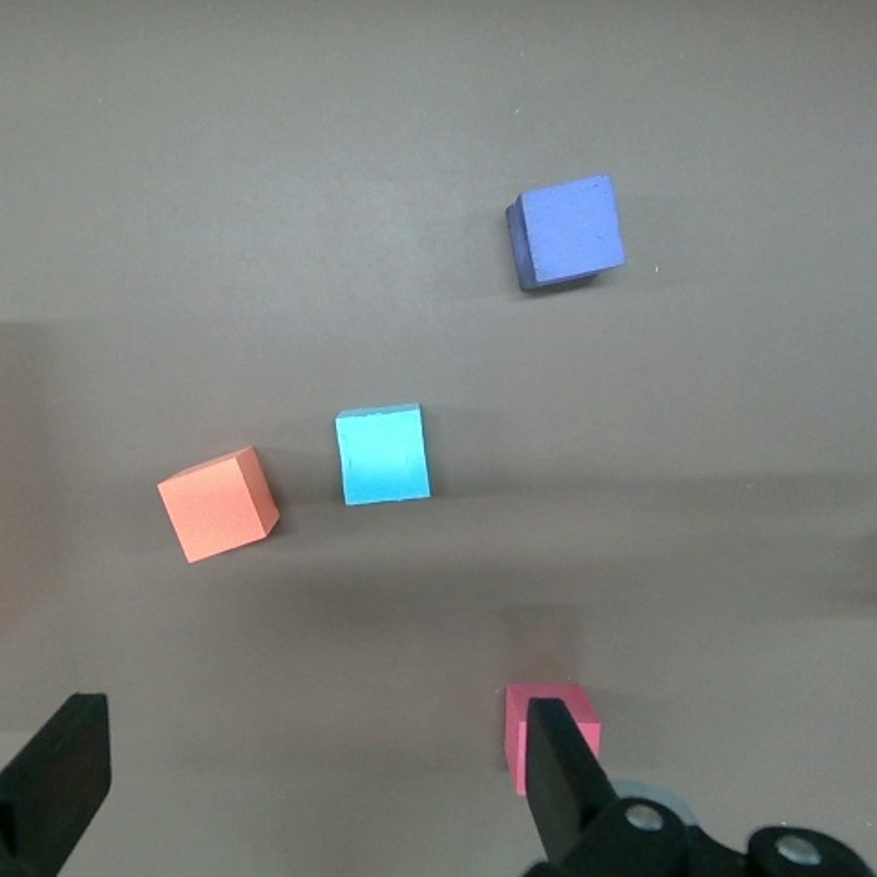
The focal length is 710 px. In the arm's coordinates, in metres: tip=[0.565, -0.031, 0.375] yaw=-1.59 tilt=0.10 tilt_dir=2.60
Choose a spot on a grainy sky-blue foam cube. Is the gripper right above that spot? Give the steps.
Grainy sky-blue foam cube: pixel (382, 439)
Spot straight below the gripper: (373, 456)
Error right in the picture ≈ 0.007 m
Error up in the picture ≈ 0.012 m
Picture right, in the arm's axes = (cos(yaw), sin(yaw)) = (cos(-1.59), sin(-1.59)) = (-0.019, -1.000)
Picture up, in the arm's axes = (-sin(yaw), cos(yaw)) = (1.000, -0.019)
Move = error right · picture right + error up · picture up = 0.007 · (-0.019, -1.000) + 0.012 · (1.000, -0.019) = (0.012, -0.007) m
Target = tip + move = (0.565, -0.031) + (0.012, -0.007) = (0.577, -0.038) m
Distance to move = √(0.012² + (-0.007)²) = 0.014 m
Lined up (within 0.02 m)? 0.014 < 0.02, so yes
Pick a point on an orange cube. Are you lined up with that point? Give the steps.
Orange cube: pixel (220, 503)
Spot straight below the gripper: (373, 456)
Error right in the picture ≈ -0.105 m
Error up in the picture ≈ -0.031 m
Picture right, in the arm's axes = (cos(yaw), sin(yaw)) = (cos(-1.59), sin(-1.59)) = (-0.019, -1.000)
Picture up, in the arm's axes = (-sin(yaw), cos(yaw)) = (1.000, -0.019)
Move = error right · picture right + error up · picture up = -0.105 · (-0.019, -1.000) + (-0.031) · (1.000, -0.019) = (-0.029, 0.106) m
Target = tip + move = (0.565, -0.031) + (-0.029, 0.106) = (0.536, 0.075) m
Distance to move = √((-0.029)² + 0.106²) = 0.110 m
Lined up (within 0.02 m)? 0.110 ≥ 0.02, so no
